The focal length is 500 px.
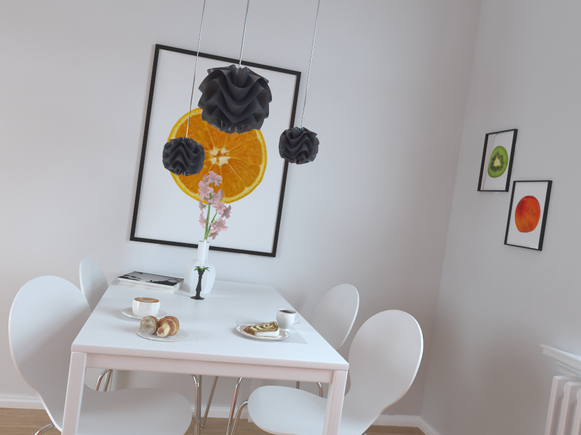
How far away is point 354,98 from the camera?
9.53 ft

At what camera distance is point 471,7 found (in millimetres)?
3021

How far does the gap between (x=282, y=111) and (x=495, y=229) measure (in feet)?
4.26

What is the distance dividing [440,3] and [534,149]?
113 centimetres

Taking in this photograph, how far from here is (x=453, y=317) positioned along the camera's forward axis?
2886 millimetres

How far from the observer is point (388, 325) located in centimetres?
211

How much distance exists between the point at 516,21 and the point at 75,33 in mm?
2319

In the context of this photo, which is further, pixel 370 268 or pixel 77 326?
pixel 370 268

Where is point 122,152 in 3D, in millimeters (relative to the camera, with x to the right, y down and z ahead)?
(-808, -317, 2663)

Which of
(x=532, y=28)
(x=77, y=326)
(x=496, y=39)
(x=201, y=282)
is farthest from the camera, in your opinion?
(x=496, y=39)

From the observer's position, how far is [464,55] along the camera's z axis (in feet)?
9.93

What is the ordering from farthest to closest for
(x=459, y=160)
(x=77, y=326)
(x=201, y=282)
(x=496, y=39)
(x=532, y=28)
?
(x=459, y=160)
(x=496, y=39)
(x=532, y=28)
(x=201, y=282)
(x=77, y=326)

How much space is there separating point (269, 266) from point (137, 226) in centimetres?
76

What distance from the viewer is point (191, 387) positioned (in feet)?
9.18

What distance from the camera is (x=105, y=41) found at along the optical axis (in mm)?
2619

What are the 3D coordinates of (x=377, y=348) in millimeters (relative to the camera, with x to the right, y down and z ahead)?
(428, 574, 2107)

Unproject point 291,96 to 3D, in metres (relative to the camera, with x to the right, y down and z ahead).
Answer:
(0.09, -0.65, 2.82)

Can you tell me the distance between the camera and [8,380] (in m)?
2.61

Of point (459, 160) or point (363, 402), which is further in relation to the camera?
point (459, 160)

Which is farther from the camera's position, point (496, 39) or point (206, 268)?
point (496, 39)

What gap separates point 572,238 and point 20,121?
104 inches

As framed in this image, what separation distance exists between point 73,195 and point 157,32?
969mm

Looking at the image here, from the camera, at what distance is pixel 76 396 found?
4.69 feet
